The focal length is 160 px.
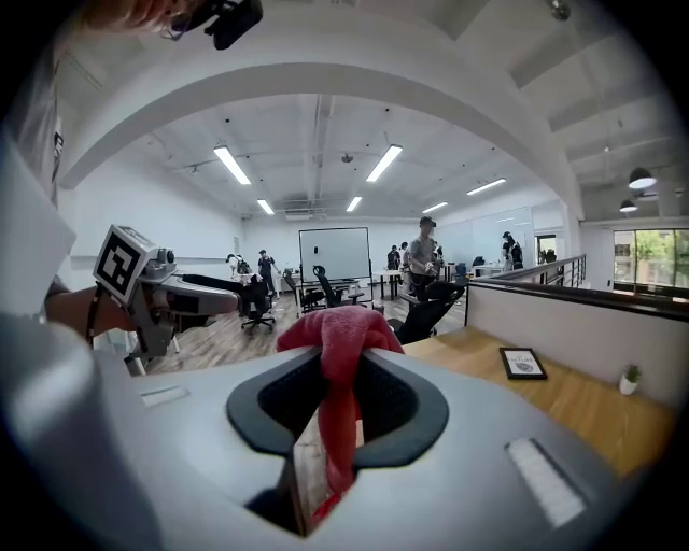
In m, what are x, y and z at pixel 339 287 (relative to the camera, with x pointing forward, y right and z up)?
(2.981, -0.090, -0.328)

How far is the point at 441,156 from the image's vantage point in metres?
3.425

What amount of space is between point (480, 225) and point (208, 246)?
8477mm

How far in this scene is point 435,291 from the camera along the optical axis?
2.880 feet

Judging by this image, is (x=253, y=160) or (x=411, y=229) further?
(x=411, y=229)

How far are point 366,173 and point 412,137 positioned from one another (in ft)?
5.786

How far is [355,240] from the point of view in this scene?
9.423ft

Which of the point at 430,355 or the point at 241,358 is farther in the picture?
the point at 241,358

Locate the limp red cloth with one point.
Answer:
(341, 342)

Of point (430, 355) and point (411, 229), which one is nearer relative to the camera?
point (430, 355)

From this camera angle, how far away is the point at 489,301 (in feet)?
2.158

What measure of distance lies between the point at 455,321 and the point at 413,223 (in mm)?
4574

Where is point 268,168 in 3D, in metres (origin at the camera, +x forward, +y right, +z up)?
(3.334, -1.832, 2.460)

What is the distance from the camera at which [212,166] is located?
2604 millimetres

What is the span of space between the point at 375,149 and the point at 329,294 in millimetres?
3467

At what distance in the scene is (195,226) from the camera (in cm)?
303.2

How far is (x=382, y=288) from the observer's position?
4714mm

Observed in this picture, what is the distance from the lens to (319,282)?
2.966m
